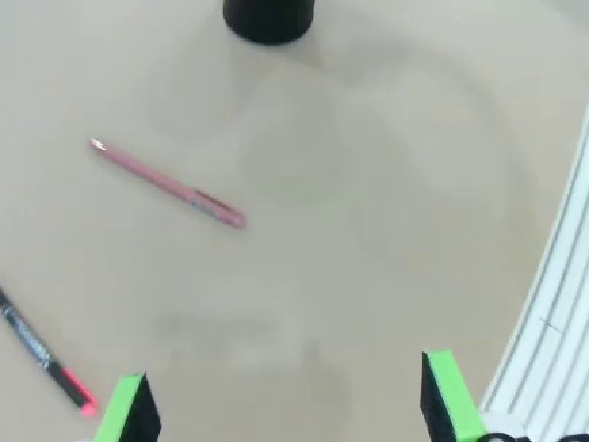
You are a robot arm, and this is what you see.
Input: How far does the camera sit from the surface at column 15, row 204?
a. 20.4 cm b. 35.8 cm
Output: b.
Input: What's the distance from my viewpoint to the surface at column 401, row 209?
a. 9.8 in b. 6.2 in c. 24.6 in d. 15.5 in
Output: d.
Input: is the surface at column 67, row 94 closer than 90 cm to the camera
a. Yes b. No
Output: a.
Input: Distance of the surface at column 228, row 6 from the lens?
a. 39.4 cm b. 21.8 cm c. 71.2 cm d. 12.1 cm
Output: a.
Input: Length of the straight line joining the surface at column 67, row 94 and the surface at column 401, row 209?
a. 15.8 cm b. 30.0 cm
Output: b.
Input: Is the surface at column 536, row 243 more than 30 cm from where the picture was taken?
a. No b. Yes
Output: b.
